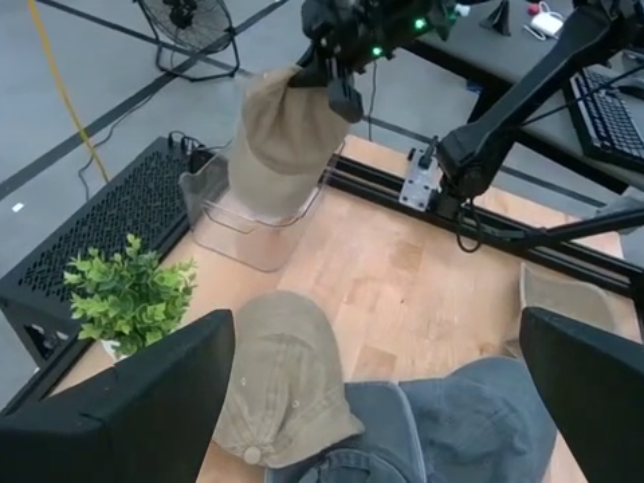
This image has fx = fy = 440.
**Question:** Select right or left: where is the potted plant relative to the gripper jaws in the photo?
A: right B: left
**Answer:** B: left

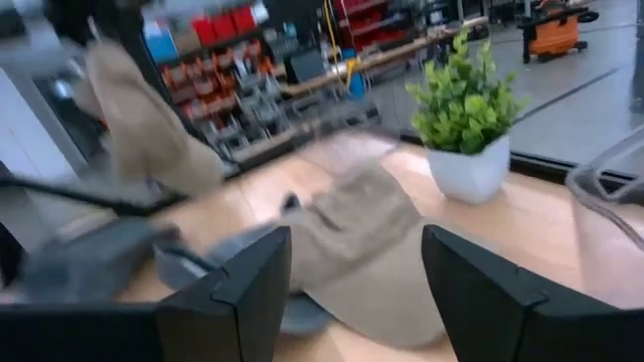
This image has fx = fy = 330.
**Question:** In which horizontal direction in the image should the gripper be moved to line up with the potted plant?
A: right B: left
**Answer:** A: right

